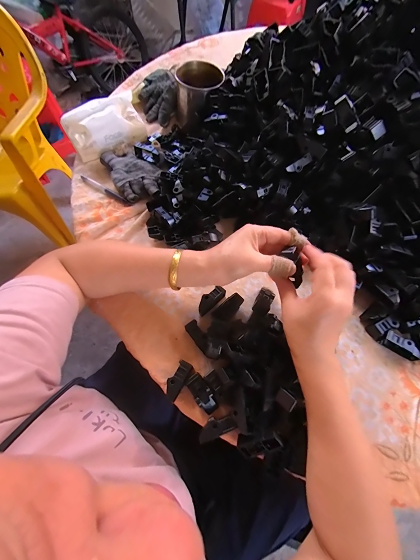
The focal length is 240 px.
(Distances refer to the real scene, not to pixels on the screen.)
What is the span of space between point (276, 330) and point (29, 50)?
4.202 ft

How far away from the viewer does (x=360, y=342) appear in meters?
0.34

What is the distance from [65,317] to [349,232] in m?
0.39

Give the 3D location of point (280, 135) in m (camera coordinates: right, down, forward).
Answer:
(0.108, -0.222, 0.370)

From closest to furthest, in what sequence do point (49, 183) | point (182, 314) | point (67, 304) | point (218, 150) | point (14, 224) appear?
point (67, 304) < point (182, 314) < point (218, 150) < point (14, 224) < point (49, 183)

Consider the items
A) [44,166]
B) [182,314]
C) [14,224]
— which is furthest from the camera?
[14,224]

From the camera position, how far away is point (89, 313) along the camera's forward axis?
107.0 centimetres

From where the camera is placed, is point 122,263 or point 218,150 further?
point 218,150

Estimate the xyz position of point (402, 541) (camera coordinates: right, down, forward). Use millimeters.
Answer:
(689, 936, 862)

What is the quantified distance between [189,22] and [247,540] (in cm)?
296.6

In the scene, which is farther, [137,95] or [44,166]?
[44,166]

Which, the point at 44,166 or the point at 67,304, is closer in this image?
the point at 67,304

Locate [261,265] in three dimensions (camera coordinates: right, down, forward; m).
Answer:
(0.061, -0.017, 0.283)

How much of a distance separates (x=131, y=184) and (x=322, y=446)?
1.526 ft

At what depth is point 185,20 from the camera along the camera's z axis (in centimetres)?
190.6

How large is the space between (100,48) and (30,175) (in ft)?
5.01

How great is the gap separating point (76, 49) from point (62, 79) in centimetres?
23.6

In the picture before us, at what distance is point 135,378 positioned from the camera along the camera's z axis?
0.41 m

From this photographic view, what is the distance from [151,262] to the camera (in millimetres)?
313

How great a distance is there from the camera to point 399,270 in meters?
0.34

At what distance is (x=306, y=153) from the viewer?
14.43 inches

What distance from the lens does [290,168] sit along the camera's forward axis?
14.85 inches

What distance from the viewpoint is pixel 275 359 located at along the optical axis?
30.8 centimetres
